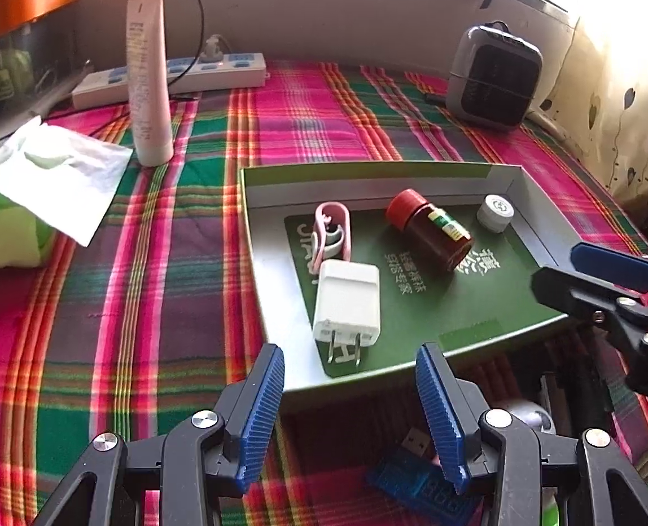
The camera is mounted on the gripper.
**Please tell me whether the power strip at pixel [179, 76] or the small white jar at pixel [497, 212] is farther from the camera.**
power strip

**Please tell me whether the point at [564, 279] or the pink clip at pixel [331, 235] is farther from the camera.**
pink clip at pixel [331, 235]

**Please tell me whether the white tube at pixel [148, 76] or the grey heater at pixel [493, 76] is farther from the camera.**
grey heater

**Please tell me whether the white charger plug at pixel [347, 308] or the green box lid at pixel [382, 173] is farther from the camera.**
green box lid

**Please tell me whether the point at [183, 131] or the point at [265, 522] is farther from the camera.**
point at [183, 131]

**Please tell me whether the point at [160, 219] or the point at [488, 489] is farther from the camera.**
point at [160, 219]

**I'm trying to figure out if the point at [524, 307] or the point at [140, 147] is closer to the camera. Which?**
point at [524, 307]

